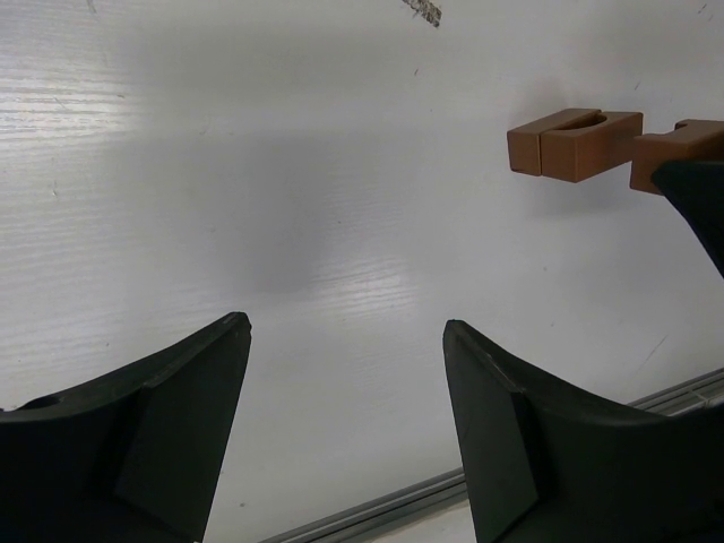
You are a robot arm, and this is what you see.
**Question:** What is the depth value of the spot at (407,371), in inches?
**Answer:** 14.1

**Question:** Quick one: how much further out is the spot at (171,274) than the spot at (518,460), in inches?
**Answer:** 7.1

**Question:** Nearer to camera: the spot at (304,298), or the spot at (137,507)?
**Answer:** spot at (137,507)

